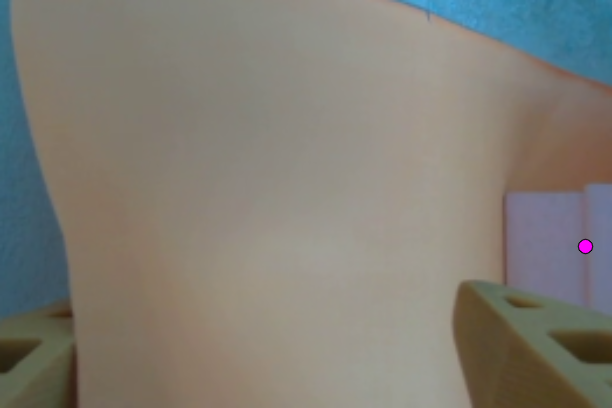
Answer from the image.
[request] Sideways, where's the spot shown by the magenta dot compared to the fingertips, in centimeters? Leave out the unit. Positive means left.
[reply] -12
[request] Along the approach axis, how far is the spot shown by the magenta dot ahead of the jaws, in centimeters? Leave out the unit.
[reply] 7
